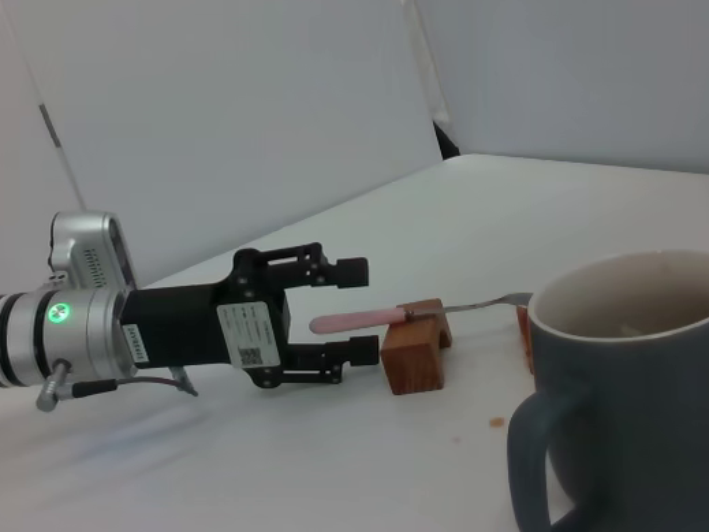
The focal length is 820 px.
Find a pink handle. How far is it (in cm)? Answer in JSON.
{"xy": [335, 323], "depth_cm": 50.8}
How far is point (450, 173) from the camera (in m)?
0.91
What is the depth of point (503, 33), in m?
0.82
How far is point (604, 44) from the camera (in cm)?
70.6
